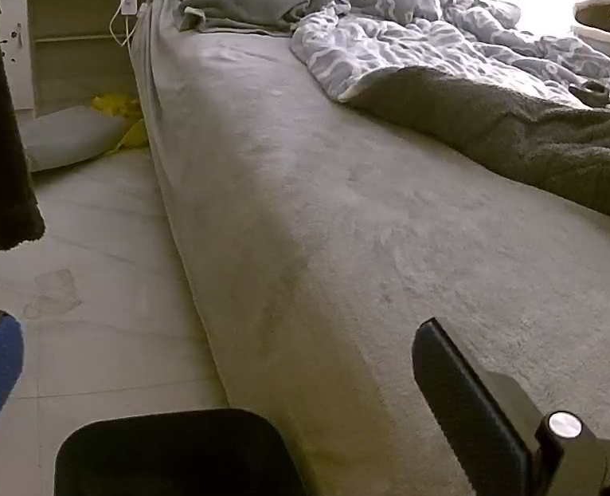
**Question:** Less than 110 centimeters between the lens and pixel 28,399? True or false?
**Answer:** True

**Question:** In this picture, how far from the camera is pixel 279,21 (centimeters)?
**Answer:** Approximately 126.6 centimeters

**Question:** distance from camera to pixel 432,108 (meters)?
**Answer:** Approximately 0.679 meters

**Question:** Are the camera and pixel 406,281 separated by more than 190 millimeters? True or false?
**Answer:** True

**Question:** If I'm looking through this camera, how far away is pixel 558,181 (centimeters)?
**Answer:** Approximately 59.8 centimeters

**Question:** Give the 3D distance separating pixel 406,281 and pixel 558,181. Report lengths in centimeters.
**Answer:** Approximately 32.4 centimeters

